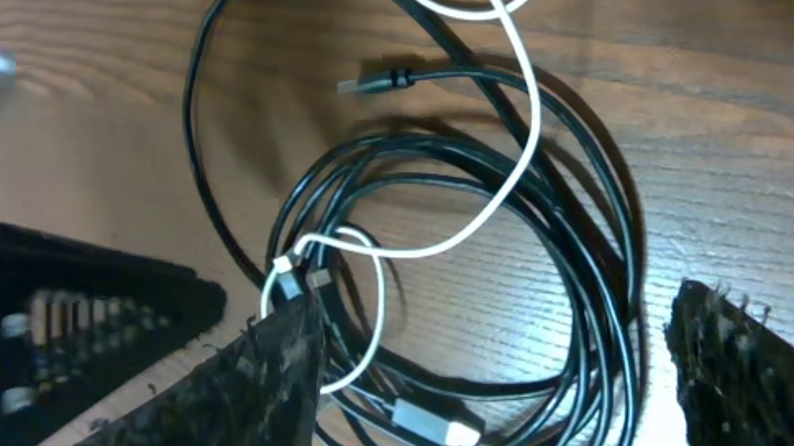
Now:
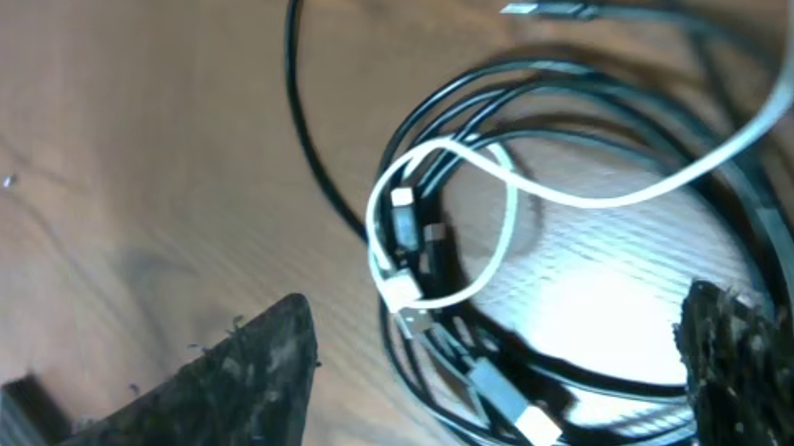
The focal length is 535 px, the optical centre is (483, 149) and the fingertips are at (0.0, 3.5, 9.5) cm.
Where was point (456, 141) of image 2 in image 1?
[323, 235]
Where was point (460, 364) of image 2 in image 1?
[382, 412]
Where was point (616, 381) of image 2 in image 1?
[503, 386]
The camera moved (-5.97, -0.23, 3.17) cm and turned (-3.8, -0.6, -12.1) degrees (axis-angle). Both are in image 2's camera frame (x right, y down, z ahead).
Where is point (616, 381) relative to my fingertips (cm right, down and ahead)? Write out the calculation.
Match in image 1: (503, 386)
Lens distortion: small
With the camera's turn undone = (503, 386) rotated by (3.8, 0.6, 12.1) degrees = (463, 344)
Disparity in x = 463 − 616 = -153 px
Pixels from centre = 463 − 483 = -20 px
Depth = (focal length × move right − pixels from centre × move ahead) / disparity = (535 × (-5.97) − (-20) × 3.17) / (-153) = (-3193.95 − (-63.4)) / (-153) = -3130.55 / (-153) = 20.5 cm
Right of the camera = (x − centre x) × depth / focal length = (616 − 483) × 20.5 / 535 = 5.1 cm
Down from the camera = (y − centre y) × depth / focal length = (381 − 149) × 20.5 / 535 = 8.9 cm
From the fingertips = (right, down, depth) − fingertips = (5.1, 8.9, 20.5) − (0.0, 3.5, 9.5) = (5.1, 5.4, 11.0) cm
Between the fingers? no
